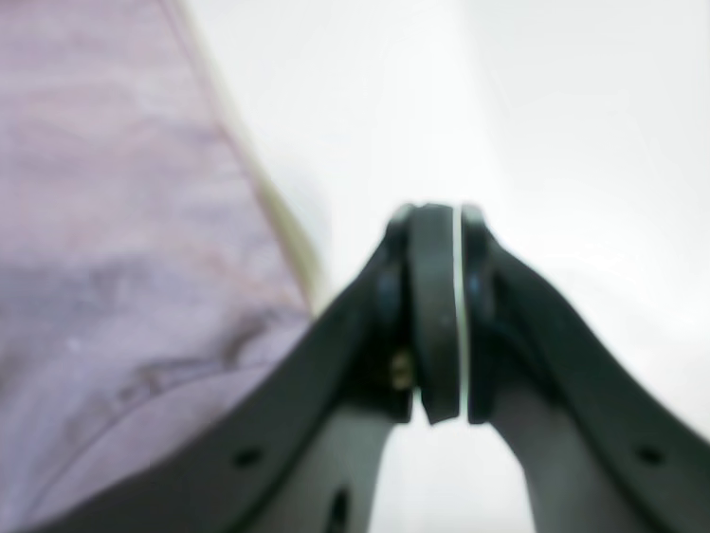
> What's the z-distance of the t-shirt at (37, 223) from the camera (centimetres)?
14.7
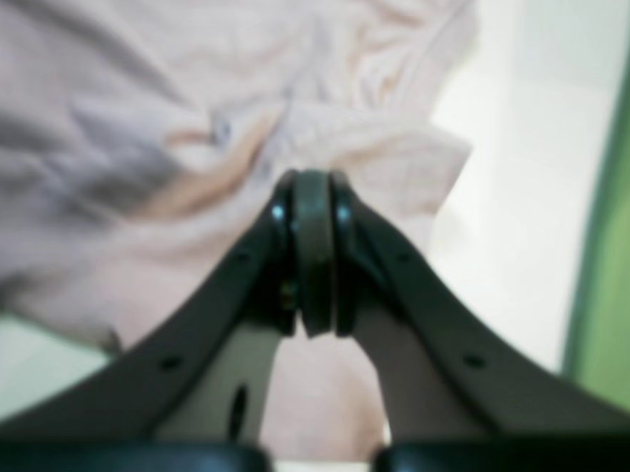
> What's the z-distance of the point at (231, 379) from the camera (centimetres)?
7.0
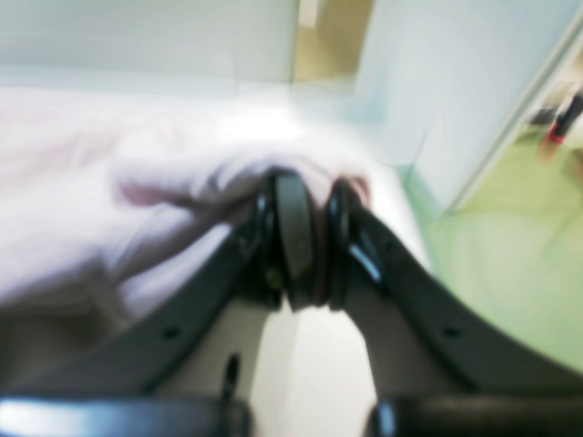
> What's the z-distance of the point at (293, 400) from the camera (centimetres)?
29.2
